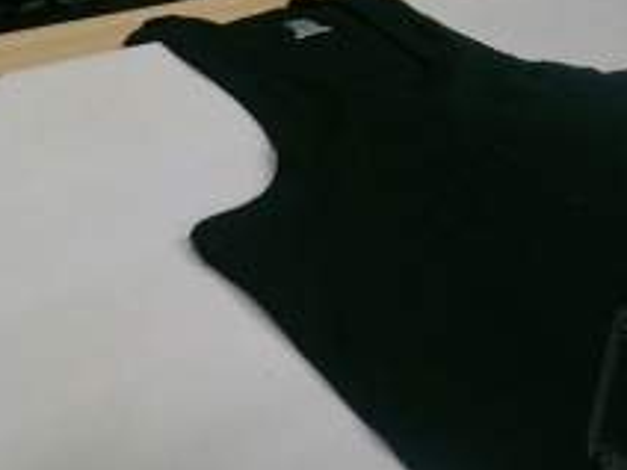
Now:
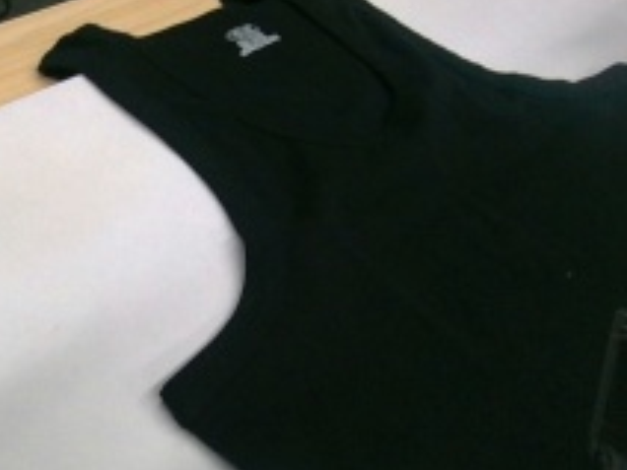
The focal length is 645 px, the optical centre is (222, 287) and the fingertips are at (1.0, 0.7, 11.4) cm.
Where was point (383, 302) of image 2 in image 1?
[396, 200]
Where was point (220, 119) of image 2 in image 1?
[271, 75]
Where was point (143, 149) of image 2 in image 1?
[202, 89]
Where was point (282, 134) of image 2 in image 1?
[323, 87]
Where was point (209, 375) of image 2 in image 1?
[232, 228]
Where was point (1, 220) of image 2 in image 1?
[77, 123]
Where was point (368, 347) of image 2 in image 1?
[378, 227]
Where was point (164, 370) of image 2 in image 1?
[194, 222]
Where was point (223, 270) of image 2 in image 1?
[257, 167]
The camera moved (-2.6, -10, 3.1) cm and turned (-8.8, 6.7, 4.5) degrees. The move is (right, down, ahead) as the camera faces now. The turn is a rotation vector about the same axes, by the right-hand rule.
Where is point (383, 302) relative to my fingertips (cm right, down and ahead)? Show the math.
Match in image 1: (396, 200)
Lens distortion: small
Corrected for the turn = (396, 200) rotated by (8.8, -6.7, -4.5) degrees = (310, 89)
Disparity in y = 89 - 302 = -213 px
Pixels from centre = 89 - 287 = -198 px
Depth = (focal length × move down - pixels from centre × move ahead) / disparity = (645 × (-10) - (-198) × 3.1) / (-213) = (-6450 - (-613.8)) / (-213) = -5836.2 / (-213) = 27.4 cm
Right of the camera = (x - centre x) × depth / focal length = (383 - 222) × 27.4 / 645 = 6.8 cm
Down from the camera = (y - centre y) × depth / focal length = (302 - 287) × 27.4 / 645 = 0.6 cm
Offset = (right, down, depth) - fingertips = (6.8, 0.6, 27.4) - (1.0, 0.7, 11.4) = (5.8, -0.1, 16.0) cm
Between the fingers? no
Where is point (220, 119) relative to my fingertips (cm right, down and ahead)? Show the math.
Match in image 1: (271, 75)
Lens distortion: small
Corrected for the turn = (271, 75) rotated by (8.8, -6.7, -4.5) degrees = (174, -42)
Disparity in y = -42 - 119 = -161 px
Pixels from centre = -42 - 287 = -329 px
Depth = (focal length × move down - pixels from centre × move ahead) / disparity = (645 × (-10) - (-329) × 3.1) / (-161) = (-6450 - (-1019.9)) / (-161) = -5430.1 / (-161) = 33.7 cm
Right of the camera = (x - centre x) × depth / focal length = (220 - 222) × 33.7 / 645 = -0.1 cm
Down from the camera = (y - centre y) × depth / focal length = (119 - 287) × 33.7 / 645 = -8.8 cm
Offset = (right, down, depth) - fingertips = (-0.1, -8.8, 33.7) - (1.0, 0.7, 11.4) = (-1.1, -9.5, 22.3) cm
Between the fingers? no
